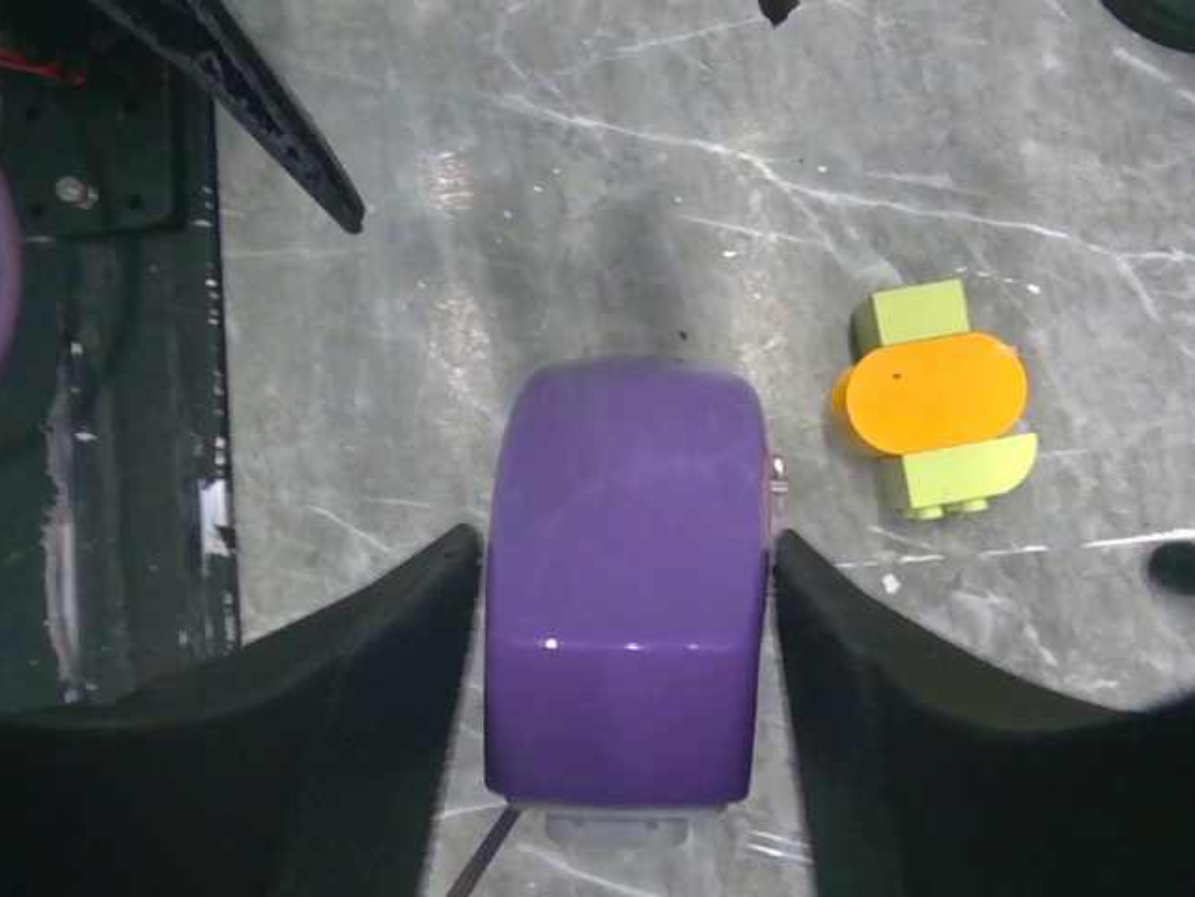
Q1. Do you know how wide the orange-and-yellow-green block is? In centimetres, please.
A1. 6.3

Q2. Report the depth value at the orange-and-yellow-green block. In centimetres, please.
A2. 28.3

